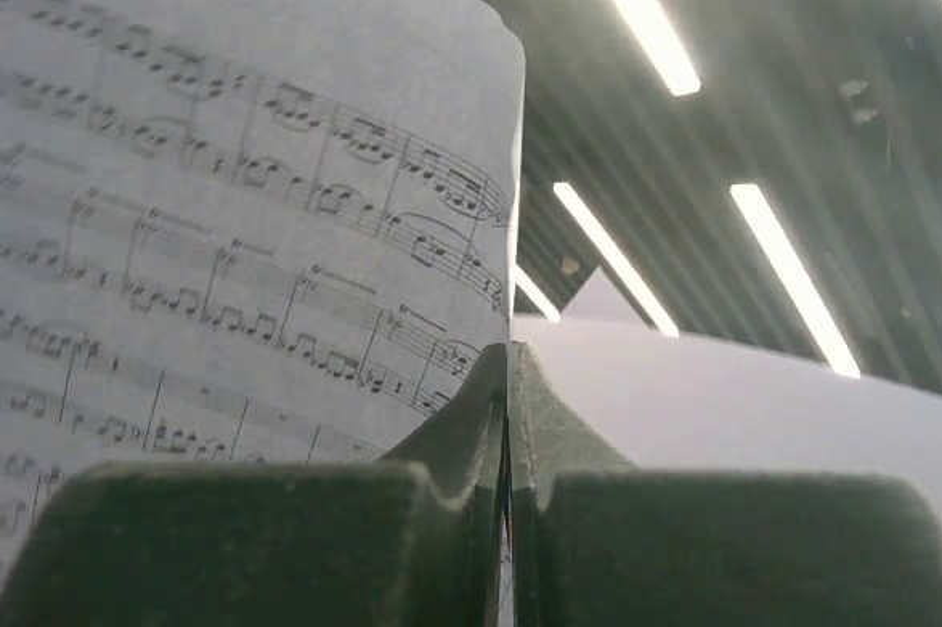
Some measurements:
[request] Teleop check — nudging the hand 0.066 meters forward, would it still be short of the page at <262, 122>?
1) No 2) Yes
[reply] 1)
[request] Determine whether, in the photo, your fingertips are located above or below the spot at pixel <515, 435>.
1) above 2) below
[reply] 1)
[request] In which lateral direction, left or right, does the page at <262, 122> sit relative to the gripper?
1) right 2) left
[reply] 2)
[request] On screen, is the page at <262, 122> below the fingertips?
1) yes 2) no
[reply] 2)
